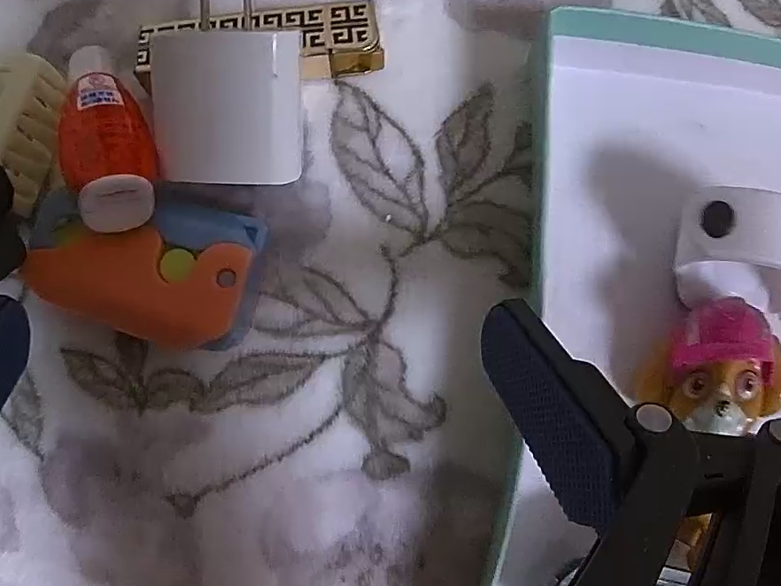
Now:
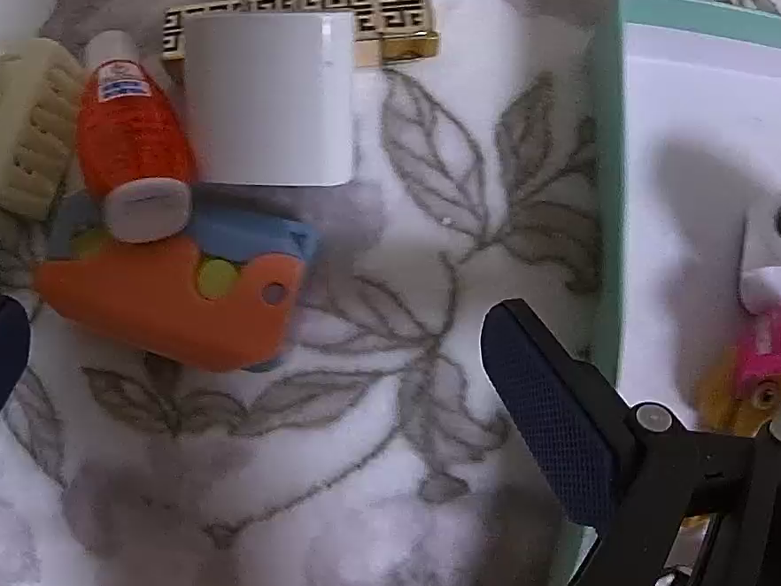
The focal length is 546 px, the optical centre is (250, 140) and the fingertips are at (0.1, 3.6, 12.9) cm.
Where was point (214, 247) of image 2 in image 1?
[176, 237]
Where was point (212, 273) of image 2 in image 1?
[173, 261]
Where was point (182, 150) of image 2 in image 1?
[149, 151]
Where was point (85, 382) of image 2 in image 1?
[62, 361]
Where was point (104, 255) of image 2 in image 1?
[80, 244]
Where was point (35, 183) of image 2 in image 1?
[22, 184]
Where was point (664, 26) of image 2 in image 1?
[598, 39]
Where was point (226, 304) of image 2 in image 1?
[184, 287]
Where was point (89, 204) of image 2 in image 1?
[67, 198]
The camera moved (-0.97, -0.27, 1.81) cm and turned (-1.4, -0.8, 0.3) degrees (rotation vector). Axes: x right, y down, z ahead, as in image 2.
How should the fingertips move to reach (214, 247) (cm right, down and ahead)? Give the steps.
In image 1: (176, 237)
Lens distortion: too large to triangulate
Depth ≈ 13.1 cm
Right of the camera = (x - centre x) × depth / focal length = (214 - 250) × 13.1 / 546 = -0.9 cm
Down from the camera = (y - centre y) × depth / focal length = (247 - 140) × 13.1 / 546 = 2.6 cm
Offset = (right, down, depth) - fingertips = (-0.9, 2.6, 13.1) - (0.1, 3.6, 12.9) = (-1.0, -1.0, 0.2) cm
Between the fingers? yes
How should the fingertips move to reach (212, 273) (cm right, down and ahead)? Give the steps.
In image 1: (173, 261)
Lens distortion: too large to triangulate
Depth ≈ 13.0 cm
Right of the camera = (x - centre x) × depth / focal length = (212 - 250) × 13.0 / 546 = -0.9 cm
Down from the camera = (y - centre y) × depth / focal length = (273 - 140) × 13.0 / 546 = 3.2 cm
Offset = (right, down, depth) - fingertips = (-0.9, 3.2, 13.0) - (0.1, 3.6, 12.9) = (-1.0, -0.4, 0.1) cm
Between the fingers? yes
